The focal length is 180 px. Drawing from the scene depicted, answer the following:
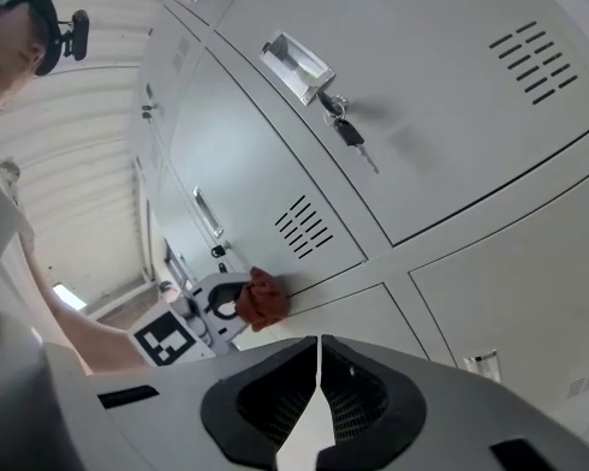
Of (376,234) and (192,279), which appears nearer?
(376,234)

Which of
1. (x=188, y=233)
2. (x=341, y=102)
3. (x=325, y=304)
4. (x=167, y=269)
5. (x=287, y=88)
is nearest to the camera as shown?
(x=341, y=102)

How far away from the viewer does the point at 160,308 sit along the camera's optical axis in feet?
0.595

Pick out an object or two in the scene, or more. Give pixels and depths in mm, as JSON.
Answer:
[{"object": "black-headed key", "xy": [347, 133], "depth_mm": 122}, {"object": "cloth", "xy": [263, 299], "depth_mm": 239}]

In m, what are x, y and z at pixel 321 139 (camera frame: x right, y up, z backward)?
(0.026, 0.096, -0.171)

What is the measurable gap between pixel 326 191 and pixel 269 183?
79mm

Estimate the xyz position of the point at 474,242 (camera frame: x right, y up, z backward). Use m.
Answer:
(0.153, -0.003, -0.114)

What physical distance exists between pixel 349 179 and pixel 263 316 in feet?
0.672

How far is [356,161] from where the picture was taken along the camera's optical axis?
0.158 meters

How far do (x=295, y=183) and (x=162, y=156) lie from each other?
420mm

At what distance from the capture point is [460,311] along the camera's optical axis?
0.132 m

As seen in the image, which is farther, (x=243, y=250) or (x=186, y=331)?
(x=243, y=250)

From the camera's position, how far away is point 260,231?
0.877ft

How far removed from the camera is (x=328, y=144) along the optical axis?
16.8 cm

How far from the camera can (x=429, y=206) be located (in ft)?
0.429

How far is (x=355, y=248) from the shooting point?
18.7cm

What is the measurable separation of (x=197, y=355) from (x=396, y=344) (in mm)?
240

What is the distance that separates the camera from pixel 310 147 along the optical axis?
180 mm
